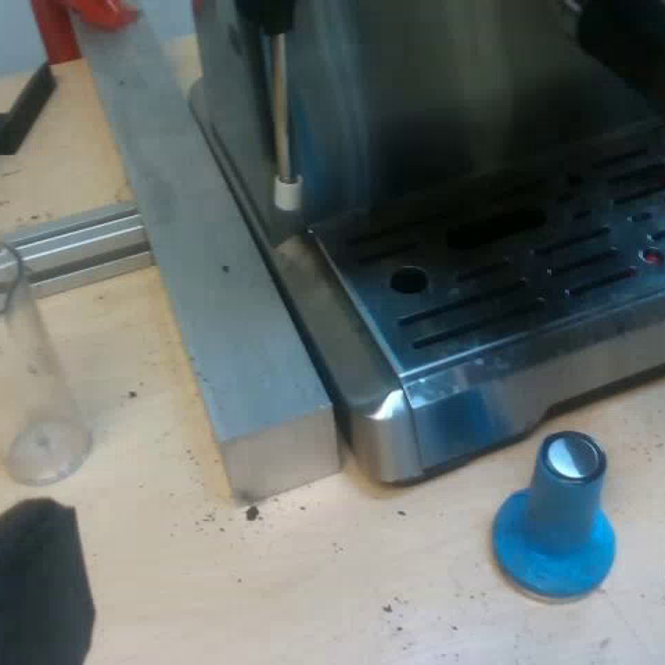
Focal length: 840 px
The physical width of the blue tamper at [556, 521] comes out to 45 millimeters.
